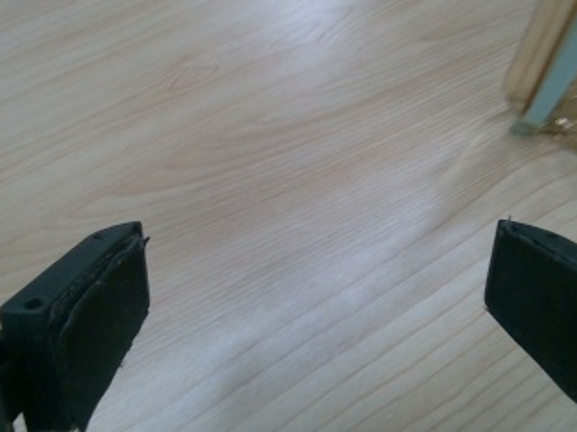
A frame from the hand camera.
the spot at pixel [121, 326] camera distance: 0.08 m
farther target (the spot at pixel [529, 188], the spot at pixel [199, 398]): the spot at pixel [529, 188]
camera range to the toothbrush handle at [565, 69]: 0.16 m
depth to the spot at pixel [130, 288]: 0.08 m
the spot at pixel [386, 297] depth from viewpoint: 0.17 m
depth separation the spot at pixel [496, 211] to the spot at pixel [146, 96]: 0.04 m
straight-line distance the toothbrush handle at [565, 69] to the spot at pixel [130, 288]: 0.18 m
